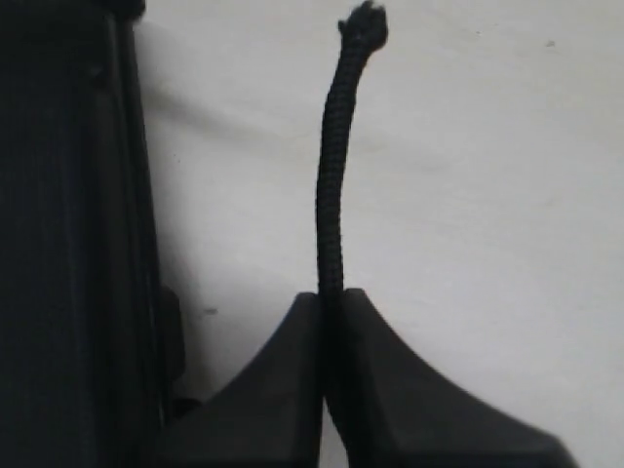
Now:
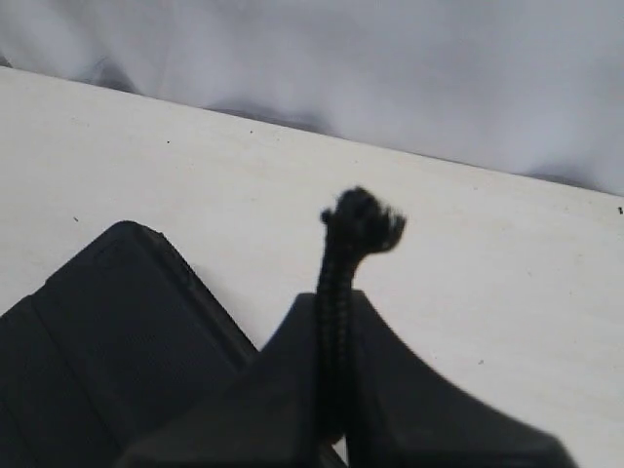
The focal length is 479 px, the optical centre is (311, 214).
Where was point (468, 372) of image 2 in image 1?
[542, 60]
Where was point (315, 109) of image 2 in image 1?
out of view
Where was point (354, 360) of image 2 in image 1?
on the gripper
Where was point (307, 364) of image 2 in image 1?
on the gripper
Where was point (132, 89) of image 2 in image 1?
out of view
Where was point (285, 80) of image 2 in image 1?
out of view
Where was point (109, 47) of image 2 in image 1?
out of view
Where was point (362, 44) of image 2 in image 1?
out of view
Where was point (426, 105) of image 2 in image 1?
out of view
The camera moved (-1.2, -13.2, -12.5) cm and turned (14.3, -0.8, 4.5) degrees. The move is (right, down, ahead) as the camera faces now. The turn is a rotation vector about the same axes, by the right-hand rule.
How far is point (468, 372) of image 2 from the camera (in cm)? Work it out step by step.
Same point in image 1: (542, 60)
Lens distortion: small
With the camera's turn undone = (542, 60) rotated by (-14.3, 0.8, -4.5) degrees = (531, 167)
Parallax in y = 167 - 372 = -205 px
Pixels from centre = 167 - 214 = -47 px
Depth = (focal length × move down - pixels from centre × move ahead) / parallax = (479 × (-13.2) - (-47) × (-12.5)) / (-205) = (-6322.8 - 587.5) / (-205) = -6910.3 / (-205) = 33.7 cm
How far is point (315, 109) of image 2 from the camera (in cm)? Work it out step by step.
Same point in image 1: out of view, so can't triangulate
Depth by eye ≈ 41.8 cm
